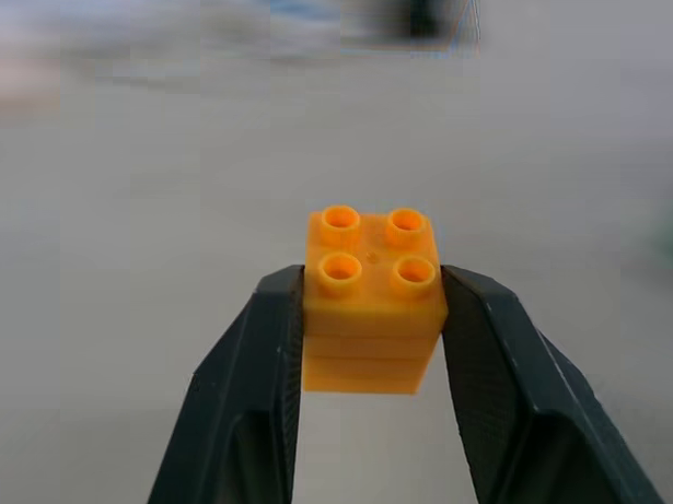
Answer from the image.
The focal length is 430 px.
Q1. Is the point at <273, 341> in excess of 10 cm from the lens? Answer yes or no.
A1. No.

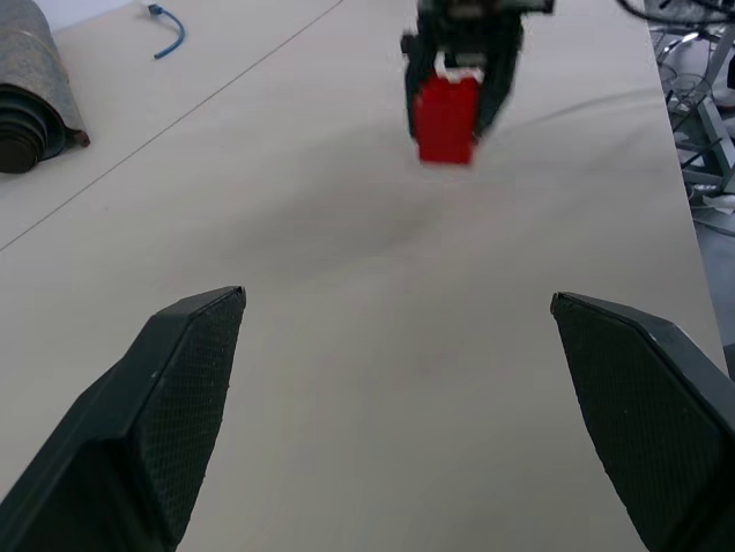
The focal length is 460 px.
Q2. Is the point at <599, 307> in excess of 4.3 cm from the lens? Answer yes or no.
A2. Yes.

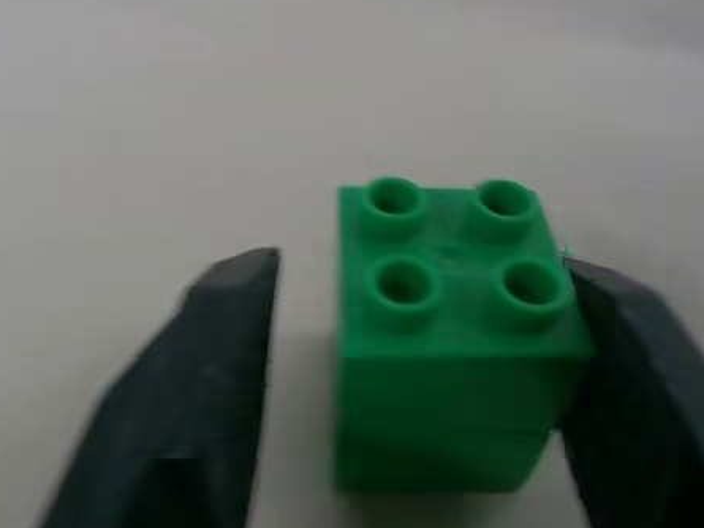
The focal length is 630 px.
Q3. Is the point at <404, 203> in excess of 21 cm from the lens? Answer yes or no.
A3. No.

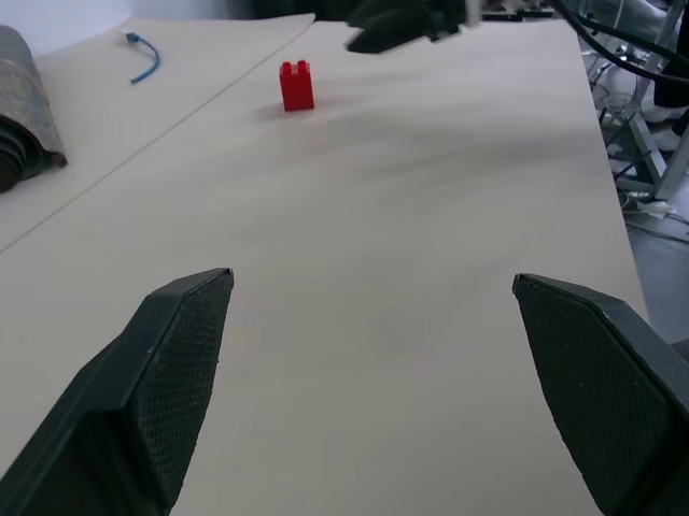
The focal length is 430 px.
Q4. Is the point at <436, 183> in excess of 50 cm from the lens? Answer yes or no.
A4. No.

